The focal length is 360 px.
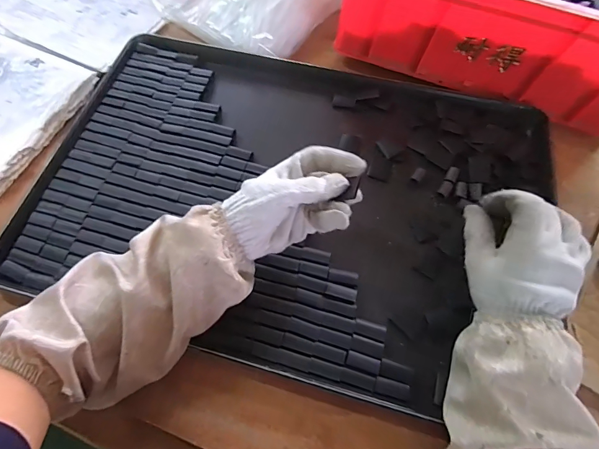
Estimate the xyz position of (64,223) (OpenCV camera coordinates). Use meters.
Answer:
(-0.271, -0.001, 0.397)

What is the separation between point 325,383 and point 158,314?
0.554 feet

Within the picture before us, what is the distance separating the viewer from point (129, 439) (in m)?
0.35

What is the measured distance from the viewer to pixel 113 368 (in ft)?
1.04

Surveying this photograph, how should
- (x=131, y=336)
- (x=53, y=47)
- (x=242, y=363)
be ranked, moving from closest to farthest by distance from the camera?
1. (x=131, y=336)
2. (x=242, y=363)
3. (x=53, y=47)

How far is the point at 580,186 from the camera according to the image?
476 millimetres

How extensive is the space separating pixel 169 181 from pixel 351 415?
31.9 cm

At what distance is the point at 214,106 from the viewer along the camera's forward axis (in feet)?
1.55

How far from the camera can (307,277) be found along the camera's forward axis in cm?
38.9

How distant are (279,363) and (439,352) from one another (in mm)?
158

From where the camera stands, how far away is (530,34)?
0.42 m

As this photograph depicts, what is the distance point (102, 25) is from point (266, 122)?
33.6cm

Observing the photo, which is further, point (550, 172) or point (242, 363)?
point (550, 172)

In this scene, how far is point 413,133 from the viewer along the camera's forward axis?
0.49m

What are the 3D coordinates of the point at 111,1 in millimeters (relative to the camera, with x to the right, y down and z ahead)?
(-321, -380, 565)

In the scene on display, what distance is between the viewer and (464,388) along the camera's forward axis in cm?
32.1

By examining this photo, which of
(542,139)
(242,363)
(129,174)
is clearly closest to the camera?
(242,363)

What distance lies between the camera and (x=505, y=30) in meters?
0.42

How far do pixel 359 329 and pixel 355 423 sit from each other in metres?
0.08

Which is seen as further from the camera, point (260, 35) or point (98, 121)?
point (260, 35)

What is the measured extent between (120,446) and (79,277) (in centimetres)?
16.8

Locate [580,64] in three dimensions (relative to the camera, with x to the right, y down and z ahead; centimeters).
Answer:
(33.5, -19.4, 44.5)
